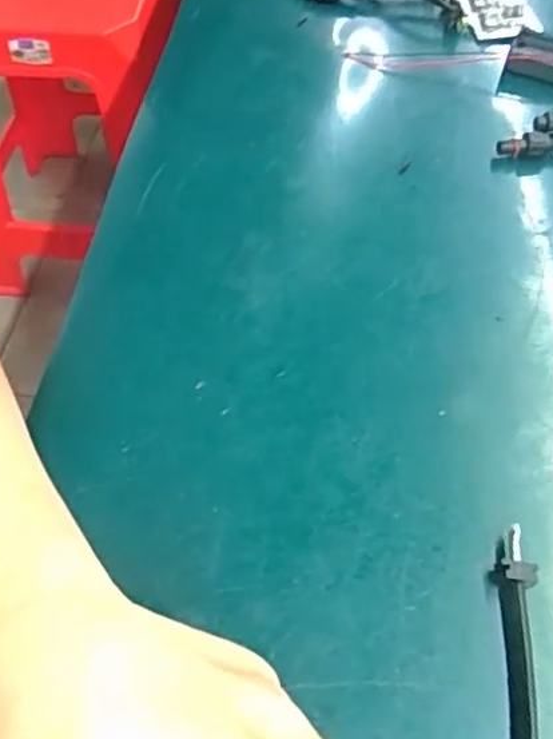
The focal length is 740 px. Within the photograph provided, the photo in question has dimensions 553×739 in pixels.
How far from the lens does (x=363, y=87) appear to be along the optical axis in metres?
0.418

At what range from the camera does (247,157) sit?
1.232 ft

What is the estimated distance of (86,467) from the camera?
0.942 feet

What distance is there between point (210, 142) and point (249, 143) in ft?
0.068

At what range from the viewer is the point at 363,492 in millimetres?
286

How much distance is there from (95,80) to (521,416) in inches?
31.58

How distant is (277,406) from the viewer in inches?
12.04

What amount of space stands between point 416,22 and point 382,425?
0.304 metres

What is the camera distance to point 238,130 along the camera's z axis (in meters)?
0.387

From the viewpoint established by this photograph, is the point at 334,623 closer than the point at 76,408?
Yes

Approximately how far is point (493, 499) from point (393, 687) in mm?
78

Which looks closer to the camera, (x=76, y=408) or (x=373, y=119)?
(x=76, y=408)

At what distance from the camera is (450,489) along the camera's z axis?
28.7 cm

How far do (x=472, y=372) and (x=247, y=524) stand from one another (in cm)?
11.5

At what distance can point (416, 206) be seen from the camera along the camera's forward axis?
14.66 inches

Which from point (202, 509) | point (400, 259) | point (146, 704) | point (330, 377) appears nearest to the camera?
point (146, 704)

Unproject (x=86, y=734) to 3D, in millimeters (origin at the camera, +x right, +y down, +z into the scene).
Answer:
(-40, 76, 161)

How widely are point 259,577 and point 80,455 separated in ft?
0.273

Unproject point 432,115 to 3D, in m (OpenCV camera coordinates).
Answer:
(0.088, -0.144, 0.414)

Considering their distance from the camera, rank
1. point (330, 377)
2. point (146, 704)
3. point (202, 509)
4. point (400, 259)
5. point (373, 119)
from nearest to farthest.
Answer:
point (146, 704) → point (202, 509) → point (330, 377) → point (400, 259) → point (373, 119)

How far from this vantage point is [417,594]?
0.871ft

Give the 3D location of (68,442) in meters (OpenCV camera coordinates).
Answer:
(-0.081, 0.028, 0.290)

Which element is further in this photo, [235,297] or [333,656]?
[235,297]
